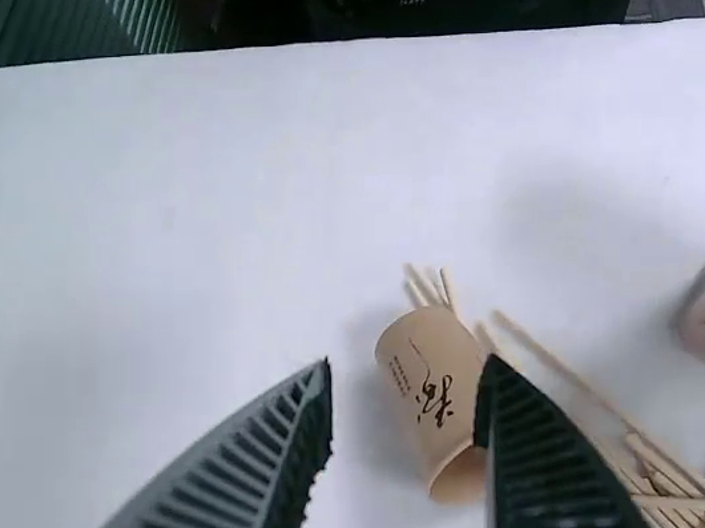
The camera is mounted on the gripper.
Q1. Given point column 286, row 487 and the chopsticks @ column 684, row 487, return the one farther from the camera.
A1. The chopsticks @ column 684, row 487.

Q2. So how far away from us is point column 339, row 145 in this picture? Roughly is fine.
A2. 17in.

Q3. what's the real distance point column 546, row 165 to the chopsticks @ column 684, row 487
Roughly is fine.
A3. 8in.

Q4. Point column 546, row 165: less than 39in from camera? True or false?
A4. True.

